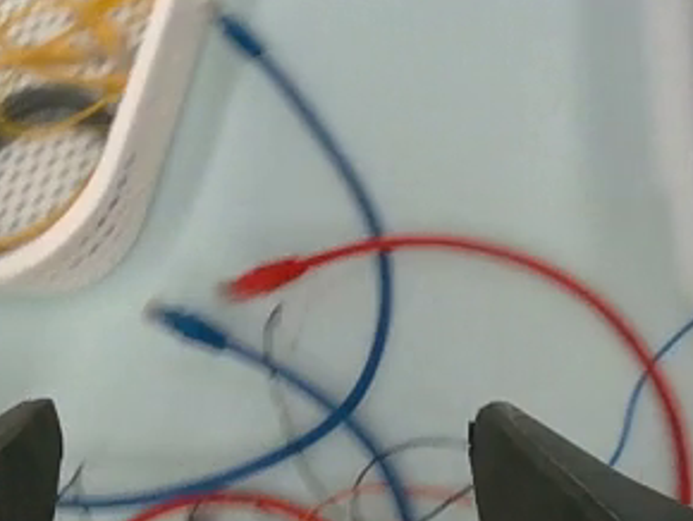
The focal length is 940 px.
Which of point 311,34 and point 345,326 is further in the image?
point 311,34

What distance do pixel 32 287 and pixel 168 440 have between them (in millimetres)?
102

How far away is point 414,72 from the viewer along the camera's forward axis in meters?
0.504

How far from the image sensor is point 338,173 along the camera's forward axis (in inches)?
19.29

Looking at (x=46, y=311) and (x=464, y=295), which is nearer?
(x=464, y=295)

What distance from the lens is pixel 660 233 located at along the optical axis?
0.443m

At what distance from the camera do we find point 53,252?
1.347 ft

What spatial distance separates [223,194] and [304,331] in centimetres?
9.2

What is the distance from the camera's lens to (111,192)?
424mm

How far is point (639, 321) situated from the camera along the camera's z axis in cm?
42.9

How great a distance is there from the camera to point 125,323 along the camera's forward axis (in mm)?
482

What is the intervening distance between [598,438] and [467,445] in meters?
0.057

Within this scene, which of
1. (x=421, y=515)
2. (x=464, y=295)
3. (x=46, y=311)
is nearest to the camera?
(x=421, y=515)

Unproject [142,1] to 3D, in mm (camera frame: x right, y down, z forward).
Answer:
(-121, -153, 554)

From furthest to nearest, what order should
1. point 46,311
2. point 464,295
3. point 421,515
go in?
point 46,311, point 464,295, point 421,515

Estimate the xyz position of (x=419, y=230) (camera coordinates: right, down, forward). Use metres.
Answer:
(0.035, -0.014, 0.468)

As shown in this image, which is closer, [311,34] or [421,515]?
[421,515]

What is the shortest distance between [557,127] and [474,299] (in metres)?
0.098

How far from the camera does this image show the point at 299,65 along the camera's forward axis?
0.521 m

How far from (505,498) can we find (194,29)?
41.4 cm

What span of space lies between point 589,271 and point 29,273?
10.14 inches

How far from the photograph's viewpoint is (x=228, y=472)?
0.438 metres

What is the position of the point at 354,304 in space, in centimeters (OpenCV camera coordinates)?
(0.3, 2.2, 46.0)
